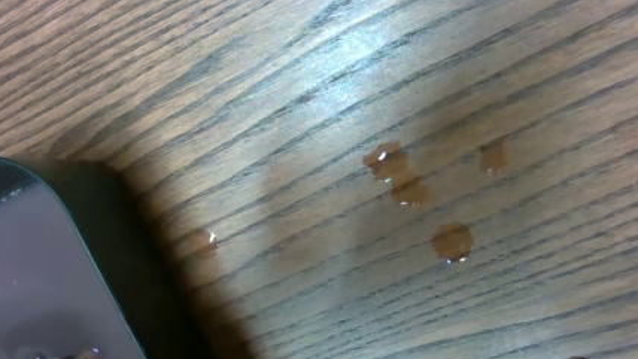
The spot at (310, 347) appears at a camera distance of 0.175 m.
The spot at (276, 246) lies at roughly 0.170 m from the camera.
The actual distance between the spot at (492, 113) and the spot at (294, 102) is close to 0.063 m.
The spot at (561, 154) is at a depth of 0.149 m.
